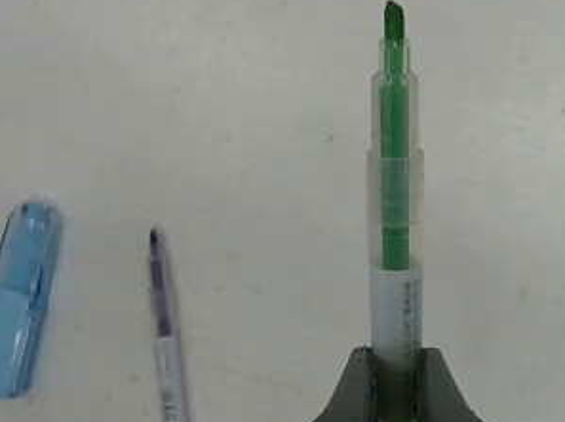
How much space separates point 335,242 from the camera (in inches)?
12.22

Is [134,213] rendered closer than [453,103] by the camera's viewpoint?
No

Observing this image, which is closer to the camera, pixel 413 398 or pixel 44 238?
pixel 413 398

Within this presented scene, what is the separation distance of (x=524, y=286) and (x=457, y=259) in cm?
2.9

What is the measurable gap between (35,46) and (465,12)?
0.596ft

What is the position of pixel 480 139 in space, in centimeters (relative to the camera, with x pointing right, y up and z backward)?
(7.9, 2.9, -29.5)

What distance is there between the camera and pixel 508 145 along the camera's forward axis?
292 millimetres

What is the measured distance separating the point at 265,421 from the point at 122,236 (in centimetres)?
9.9

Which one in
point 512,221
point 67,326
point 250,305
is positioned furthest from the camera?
point 67,326

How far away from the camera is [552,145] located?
0.945 ft

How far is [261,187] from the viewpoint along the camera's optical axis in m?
0.32

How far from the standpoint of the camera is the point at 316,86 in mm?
312

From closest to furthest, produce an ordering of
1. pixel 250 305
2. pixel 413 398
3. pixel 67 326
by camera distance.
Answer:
pixel 413 398
pixel 250 305
pixel 67 326

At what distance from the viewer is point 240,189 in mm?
320

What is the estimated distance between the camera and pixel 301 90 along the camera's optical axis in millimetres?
313

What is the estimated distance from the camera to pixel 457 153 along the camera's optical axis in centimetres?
29.8

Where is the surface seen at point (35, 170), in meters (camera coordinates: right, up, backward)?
(-0.104, 0.017, -0.343)

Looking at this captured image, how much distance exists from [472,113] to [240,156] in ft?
0.32

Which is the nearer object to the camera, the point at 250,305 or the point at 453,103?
the point at 453,103

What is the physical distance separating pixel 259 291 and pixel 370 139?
0.08 m

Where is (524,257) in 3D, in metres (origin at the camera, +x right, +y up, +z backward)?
(0.097, -0.018, -0.291)

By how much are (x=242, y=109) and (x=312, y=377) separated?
0.378 ft

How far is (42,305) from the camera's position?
33.8 centimetres
